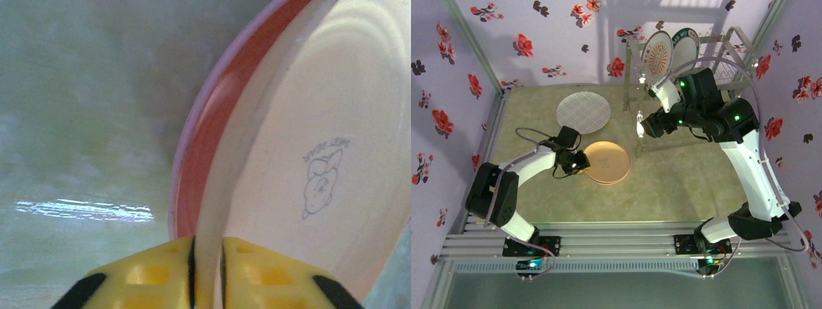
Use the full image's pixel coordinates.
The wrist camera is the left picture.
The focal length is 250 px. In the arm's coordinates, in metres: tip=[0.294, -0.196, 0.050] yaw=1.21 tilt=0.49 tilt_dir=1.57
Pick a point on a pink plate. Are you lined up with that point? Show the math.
Pink plate: pixel (205, 142)
Going straight down, the gripper lands at: (177, 192)
Gap right in the picture ≈ 0.014 m
Gap up in the picture ≈ 0.025 m
Picture right, in the arm's axes = (cos(yaw), sin(yaw)) = (cos(1.21), sin(1.21)) = (0.353, 0.936)
Picture up, in the arm's axes = (-sin(yaw), cos(yaw)) = (-0.936, 0.353)
Move = gap right × picture right + gap up × picture up = 0.014 × (0.353, 0.936) + 0.025 × (-0.936, 0.353) = (-0.018, 0.022) m
Goal = tip + move = (0.294, -0.196) + (-0.018, 0.022) = (0.276, -0.174) m
Length of the move = √((-0.018)² + 0.022²) = 0.028 m
Lined up (within 0.02 m)? 0.028 ≥ 0.02, so no
